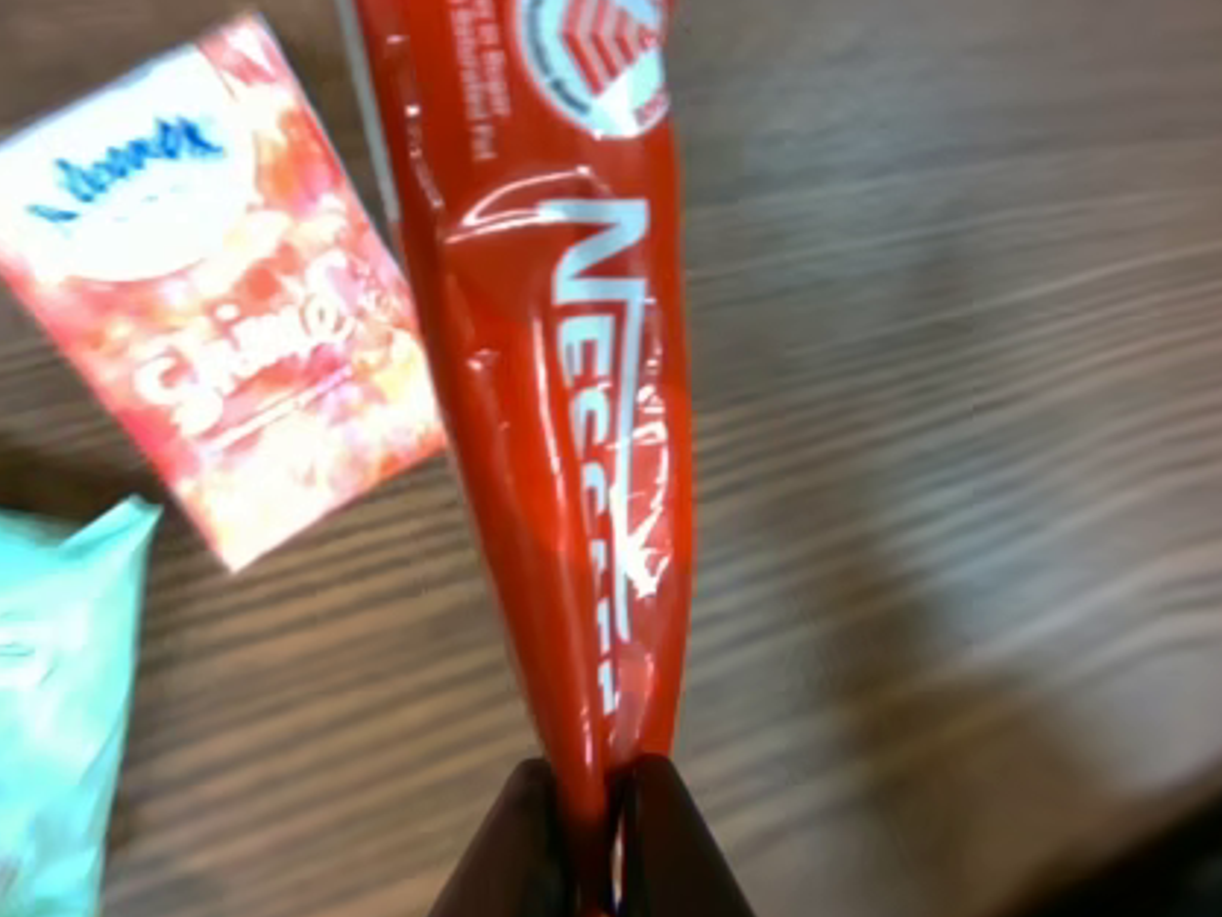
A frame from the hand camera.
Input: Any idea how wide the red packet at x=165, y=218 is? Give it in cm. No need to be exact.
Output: 5 cm
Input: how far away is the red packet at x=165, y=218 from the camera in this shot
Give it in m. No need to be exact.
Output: 0.14 m
